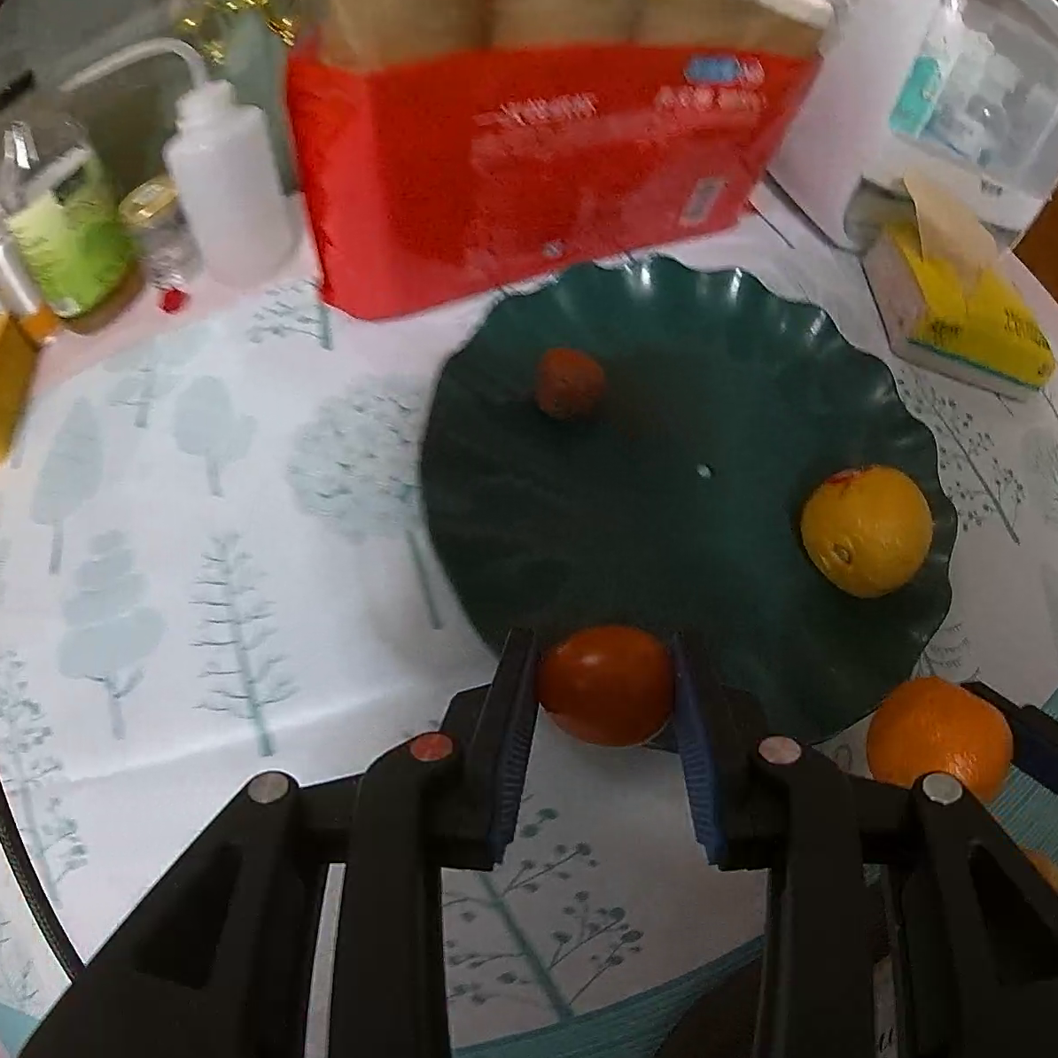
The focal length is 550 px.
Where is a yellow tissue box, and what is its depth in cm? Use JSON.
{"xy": [967, 307], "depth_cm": 26.4}
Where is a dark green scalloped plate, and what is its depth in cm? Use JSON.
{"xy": [643, 458], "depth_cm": 23.3}
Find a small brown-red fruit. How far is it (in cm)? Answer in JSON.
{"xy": [568, 383], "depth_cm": 22.0}
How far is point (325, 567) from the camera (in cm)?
19.8
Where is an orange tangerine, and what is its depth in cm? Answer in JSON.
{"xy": [940, 737], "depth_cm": 11.1}
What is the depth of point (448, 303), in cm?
26.4
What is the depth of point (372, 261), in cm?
21.8
